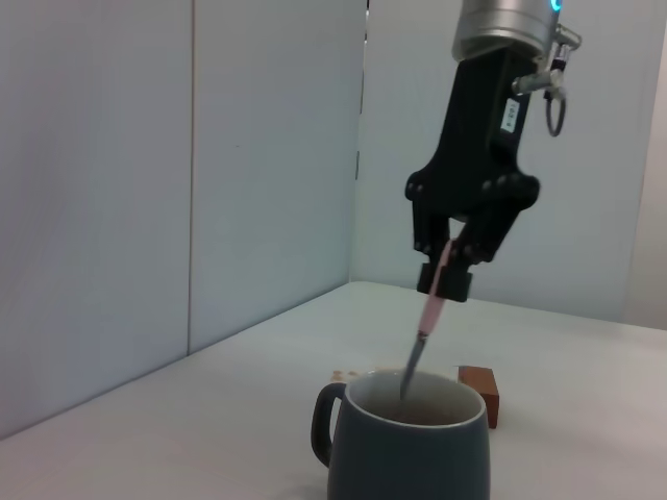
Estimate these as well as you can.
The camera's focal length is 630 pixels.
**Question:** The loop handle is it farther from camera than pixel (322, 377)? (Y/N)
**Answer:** N

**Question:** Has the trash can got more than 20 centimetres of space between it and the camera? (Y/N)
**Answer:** no trash can in view

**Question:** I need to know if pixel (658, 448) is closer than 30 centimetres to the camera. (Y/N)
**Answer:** N

